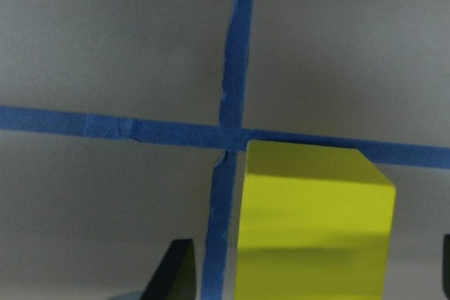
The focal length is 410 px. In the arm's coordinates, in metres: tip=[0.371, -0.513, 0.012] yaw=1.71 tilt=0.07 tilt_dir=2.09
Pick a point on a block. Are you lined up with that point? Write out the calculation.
Block: at (318, 203)
Spot straight below the gripper: (315, 246)
Offset right in the picture ≈ -0.002 m
Offset up in the picture ≈ 0.027 m
Picture right, in the arm's axes = (cos(yaw), sin(yaw)) = (cos(1.71), sin(1.71)) = (-0.139, 0.990)
Picture up, in the arm's axes = (-sin(yaw), cos(yaw)) = (-0.990, -0.139)
Move = offset right · picture right + offset up · picture up = -0.002 · (-0.139, 0.990) + 0.027 · (-0.990, -0.139) = (-0.026, -0.006) m
Target = tip + move = (0.371, -0.513) + (-0.026, -0.006) = (0.345, -0.519) m
Distance to move = √((-0.026)² + (-0.006)²) = 0.027 m
Lined up (within 0.02 m)? 0.027 ≥ 0.02, so no
